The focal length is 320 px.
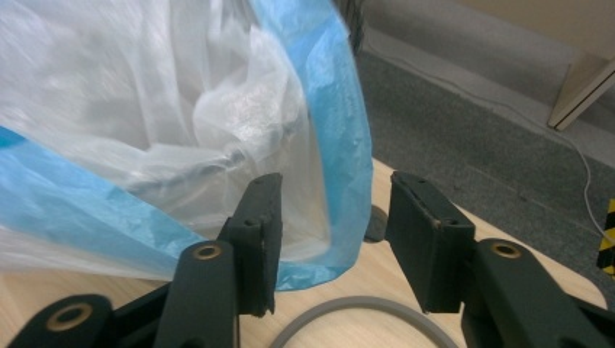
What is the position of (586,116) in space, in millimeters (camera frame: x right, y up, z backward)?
(1249, 263, -1392)

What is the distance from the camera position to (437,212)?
0.249ft

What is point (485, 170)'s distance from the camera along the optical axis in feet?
3.94

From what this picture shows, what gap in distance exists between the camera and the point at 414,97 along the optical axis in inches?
55.02

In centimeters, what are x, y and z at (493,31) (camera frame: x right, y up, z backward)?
(103.9, 80.1, -173.0)

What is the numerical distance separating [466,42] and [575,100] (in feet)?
2.06

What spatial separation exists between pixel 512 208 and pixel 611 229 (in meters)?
0.33

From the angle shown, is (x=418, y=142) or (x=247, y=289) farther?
(x=418, y=142)

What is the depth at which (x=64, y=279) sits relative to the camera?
31.6 cm

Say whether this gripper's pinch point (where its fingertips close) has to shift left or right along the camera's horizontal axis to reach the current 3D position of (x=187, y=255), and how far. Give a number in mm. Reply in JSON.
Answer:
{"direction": "left", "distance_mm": 34}

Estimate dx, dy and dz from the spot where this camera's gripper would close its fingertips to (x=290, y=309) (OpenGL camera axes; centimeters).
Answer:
(-2.4, -12.5, -19.9)

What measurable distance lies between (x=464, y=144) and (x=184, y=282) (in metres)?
1.39

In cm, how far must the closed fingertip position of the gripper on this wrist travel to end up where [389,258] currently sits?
26.0

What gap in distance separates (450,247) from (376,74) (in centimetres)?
150.7

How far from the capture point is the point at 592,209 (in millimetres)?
1132

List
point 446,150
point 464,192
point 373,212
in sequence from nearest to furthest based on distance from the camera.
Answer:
point 373,212 < point 464,192 < point 446,150

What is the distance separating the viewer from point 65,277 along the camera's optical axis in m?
0.32

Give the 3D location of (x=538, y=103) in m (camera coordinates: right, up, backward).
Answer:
(1.062, 0.329, -1.425)

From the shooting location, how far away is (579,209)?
1.13 metres

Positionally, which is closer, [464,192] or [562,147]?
[464,192]

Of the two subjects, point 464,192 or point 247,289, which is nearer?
point 247,289

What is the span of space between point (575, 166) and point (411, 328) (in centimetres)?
134.7

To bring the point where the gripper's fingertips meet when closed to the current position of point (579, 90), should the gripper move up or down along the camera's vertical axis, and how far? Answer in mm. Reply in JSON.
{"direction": "up", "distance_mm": 343}

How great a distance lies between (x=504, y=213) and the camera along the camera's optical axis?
110.3 centimetres

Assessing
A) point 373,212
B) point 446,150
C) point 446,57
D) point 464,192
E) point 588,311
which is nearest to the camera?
point 588,311

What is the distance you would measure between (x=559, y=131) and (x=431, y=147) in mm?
597

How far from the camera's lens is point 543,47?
5.490 feet
